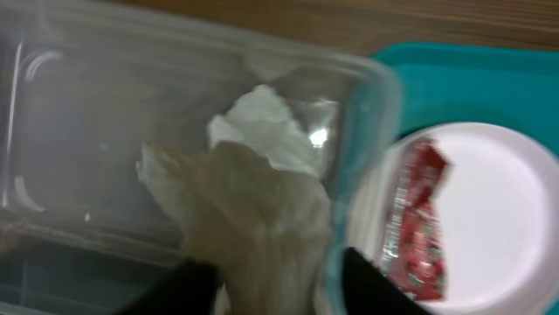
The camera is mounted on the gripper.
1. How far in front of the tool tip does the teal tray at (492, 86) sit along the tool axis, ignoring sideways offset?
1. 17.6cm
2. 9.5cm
1
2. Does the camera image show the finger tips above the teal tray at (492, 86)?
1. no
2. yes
1
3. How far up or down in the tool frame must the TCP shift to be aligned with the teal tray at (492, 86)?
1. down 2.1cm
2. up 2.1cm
2
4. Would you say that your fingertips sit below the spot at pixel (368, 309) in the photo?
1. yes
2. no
2
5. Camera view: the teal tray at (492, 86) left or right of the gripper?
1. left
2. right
2
